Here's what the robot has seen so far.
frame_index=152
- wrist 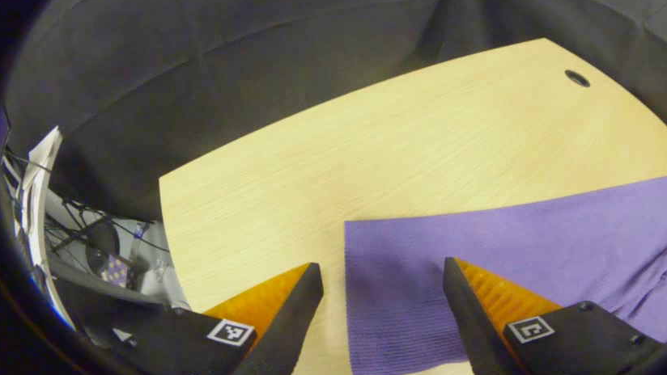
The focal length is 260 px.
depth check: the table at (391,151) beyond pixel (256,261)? Yep
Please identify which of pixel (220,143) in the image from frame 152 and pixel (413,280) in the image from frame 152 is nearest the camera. Between pixel (220,143) in the image from frame 152 and pixel (413,280) in the image from frame 152, the one that comes first in depth is pixel (413,280) in the image from frame 152.
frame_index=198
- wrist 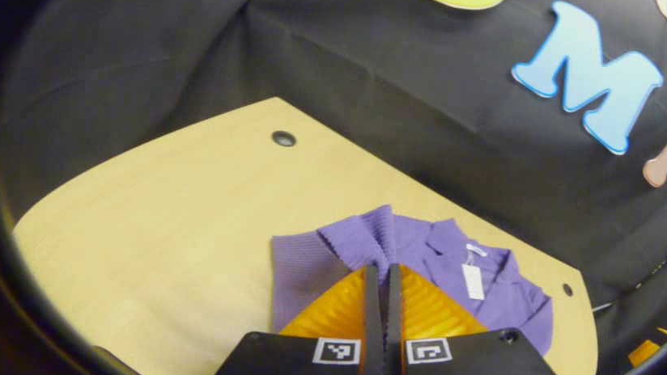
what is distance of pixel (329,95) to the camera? The scene depth at pixel (329,95) is 29.0 in.
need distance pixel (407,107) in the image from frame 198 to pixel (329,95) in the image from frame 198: The segment joining pixel (407,107) in the image from frame 198 and pixel (329,95) in the image from frame 198 has a length of 9.7 in.
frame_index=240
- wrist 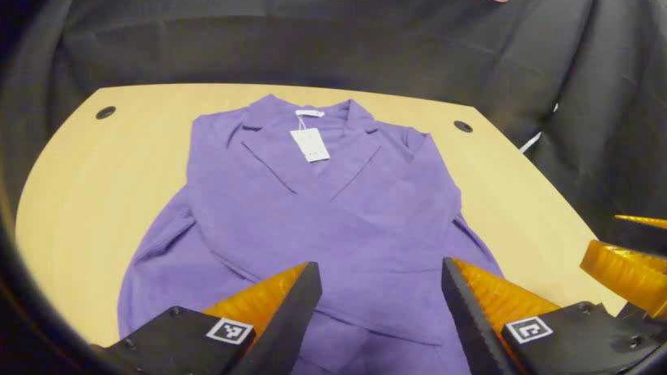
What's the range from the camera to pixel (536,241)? Pixel (536,241) has a depth from the camera of 13.8 in.
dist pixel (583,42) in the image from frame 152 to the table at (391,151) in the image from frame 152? As the crow flies, pixel (583,42) in the image from frame 152 to the table at (391,151) in the image from frame 152 is 27.4 in.
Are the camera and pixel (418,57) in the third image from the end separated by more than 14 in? Yep
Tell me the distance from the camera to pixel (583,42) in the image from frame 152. The estimated depth of pixel (583,42) in the image from frame 152 from the camera is 12.7 in.
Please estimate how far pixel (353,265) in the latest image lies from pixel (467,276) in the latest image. Pixel (467,276) in the latest image lies at a distance from pixel (353,265) in the latest image of about 6.7 in.
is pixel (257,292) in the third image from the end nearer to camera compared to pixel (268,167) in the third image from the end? Yep
